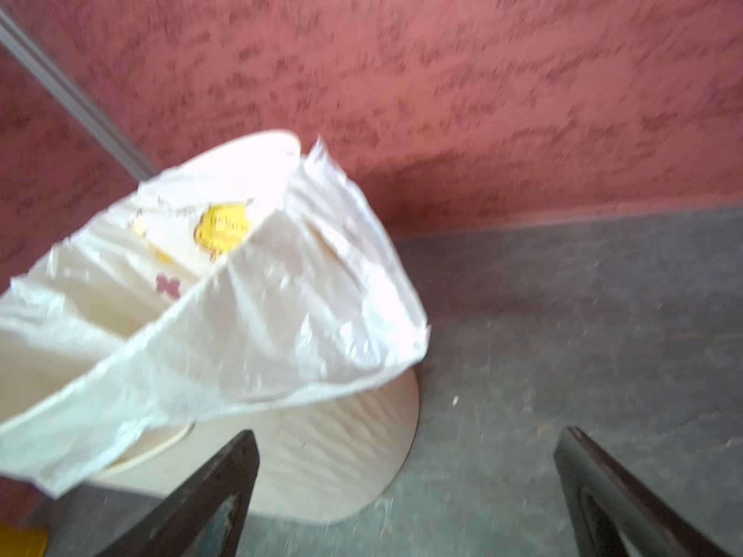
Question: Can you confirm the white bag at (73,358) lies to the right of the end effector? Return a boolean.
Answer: false

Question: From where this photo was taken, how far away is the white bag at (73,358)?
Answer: ~23.5cm

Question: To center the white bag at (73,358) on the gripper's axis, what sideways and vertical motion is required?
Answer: 25.1cm to the left and 7.1cm down

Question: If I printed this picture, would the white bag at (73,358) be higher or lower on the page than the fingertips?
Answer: higher

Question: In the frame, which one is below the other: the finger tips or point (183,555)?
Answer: point (183,555)

